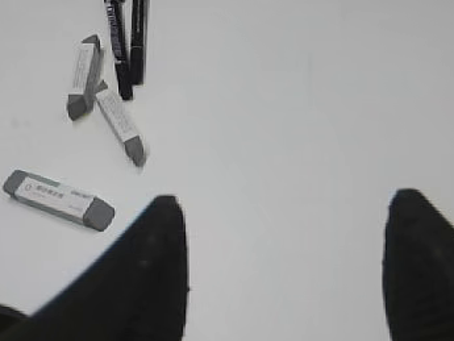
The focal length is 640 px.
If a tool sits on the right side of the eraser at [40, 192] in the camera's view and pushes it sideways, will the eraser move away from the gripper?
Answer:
yes
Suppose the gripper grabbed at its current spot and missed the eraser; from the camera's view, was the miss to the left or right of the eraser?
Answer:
right
